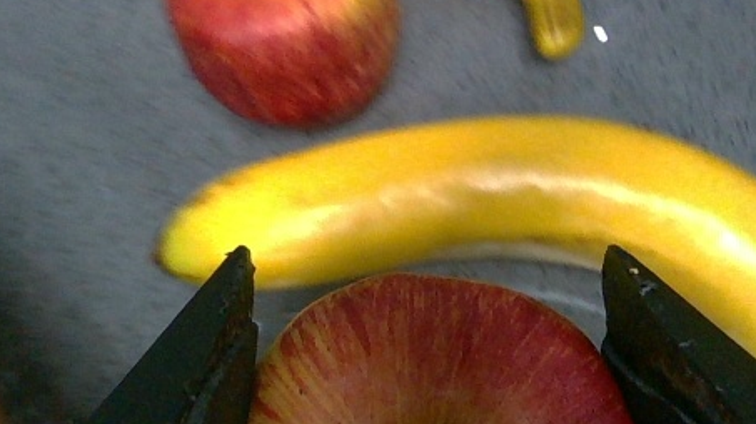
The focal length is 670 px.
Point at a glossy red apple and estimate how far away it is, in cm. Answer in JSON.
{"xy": [443, 413], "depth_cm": 7.9}
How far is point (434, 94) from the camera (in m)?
0.228
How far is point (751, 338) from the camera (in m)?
0.159
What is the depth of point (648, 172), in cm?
17.0
